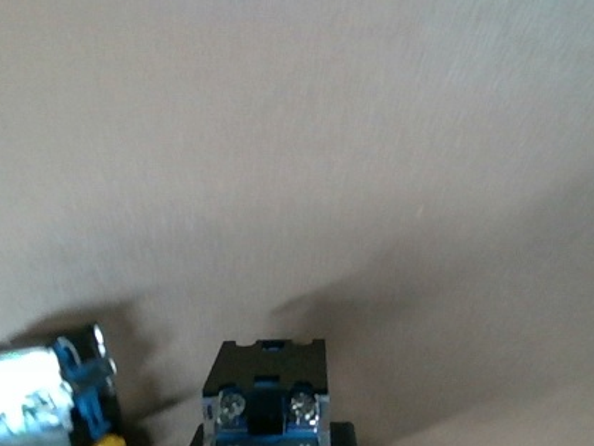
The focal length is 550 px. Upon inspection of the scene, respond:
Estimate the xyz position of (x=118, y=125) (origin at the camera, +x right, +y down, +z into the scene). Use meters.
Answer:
(-0.054, -0.029, 0.170)

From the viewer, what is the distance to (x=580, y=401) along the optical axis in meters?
0.162

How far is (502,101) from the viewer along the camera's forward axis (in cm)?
15.4

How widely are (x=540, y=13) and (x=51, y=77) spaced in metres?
0.143

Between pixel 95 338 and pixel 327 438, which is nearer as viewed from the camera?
pixel 327 438

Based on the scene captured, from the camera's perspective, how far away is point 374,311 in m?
0.167

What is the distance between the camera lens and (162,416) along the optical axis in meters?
0.181

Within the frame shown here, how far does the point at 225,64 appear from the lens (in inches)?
6.42

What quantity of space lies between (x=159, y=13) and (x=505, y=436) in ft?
0.543

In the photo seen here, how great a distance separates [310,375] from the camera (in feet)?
0.436

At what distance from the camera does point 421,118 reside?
158 millimetres

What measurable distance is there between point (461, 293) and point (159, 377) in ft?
0.328

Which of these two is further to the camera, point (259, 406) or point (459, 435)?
point (459, 435)

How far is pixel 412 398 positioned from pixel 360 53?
0.105 meters

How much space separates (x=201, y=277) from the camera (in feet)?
0.567

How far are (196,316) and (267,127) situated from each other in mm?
63

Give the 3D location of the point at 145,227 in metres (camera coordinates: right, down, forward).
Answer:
(-0.047, 0.002, 0.173)

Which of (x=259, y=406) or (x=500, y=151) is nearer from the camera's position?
(x=259, y=406)

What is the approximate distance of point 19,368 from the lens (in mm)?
153

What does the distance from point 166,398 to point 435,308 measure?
9.2 cm

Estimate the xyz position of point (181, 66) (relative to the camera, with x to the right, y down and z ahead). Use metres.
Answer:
(-0.034, -0.046, 0.165)
